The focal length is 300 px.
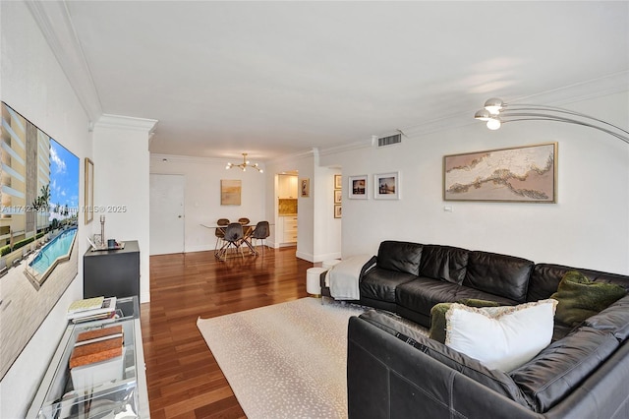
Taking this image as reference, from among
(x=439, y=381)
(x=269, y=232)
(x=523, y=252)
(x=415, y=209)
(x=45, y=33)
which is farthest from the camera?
(x=269, y=232)

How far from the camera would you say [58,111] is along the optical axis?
1.92 meters

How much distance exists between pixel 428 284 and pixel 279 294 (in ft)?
6.88

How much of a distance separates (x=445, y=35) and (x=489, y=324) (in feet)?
5.59

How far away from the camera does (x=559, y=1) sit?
62.7 inches

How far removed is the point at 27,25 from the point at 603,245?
14.0ft

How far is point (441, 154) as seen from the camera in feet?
13.3

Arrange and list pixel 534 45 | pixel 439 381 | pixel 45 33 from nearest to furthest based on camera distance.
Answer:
pixel 439 381, pixel 45 33, pixel 534 45

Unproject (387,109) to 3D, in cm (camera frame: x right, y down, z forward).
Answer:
(85, -116, 353)

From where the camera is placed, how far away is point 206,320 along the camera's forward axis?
344 centimetres

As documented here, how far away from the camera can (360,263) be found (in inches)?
155

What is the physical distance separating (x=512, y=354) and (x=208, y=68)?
266 cm

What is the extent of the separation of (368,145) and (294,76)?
9.37 ft

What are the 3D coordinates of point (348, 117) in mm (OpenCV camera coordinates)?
(432, -1170, 3863)

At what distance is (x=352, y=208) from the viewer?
5.62 m

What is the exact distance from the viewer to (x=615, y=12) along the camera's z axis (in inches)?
66.2

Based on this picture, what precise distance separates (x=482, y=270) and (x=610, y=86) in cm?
196

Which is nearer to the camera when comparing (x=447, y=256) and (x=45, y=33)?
(x=45, y=33)

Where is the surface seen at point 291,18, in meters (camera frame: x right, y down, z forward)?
(-0.13, -1.09, 1.72)

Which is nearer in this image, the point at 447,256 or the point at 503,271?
the point at 503,271

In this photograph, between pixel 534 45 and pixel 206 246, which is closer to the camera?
pixel 534 45

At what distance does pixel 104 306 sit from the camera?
2.25 meters

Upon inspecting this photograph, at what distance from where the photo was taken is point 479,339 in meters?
1.33
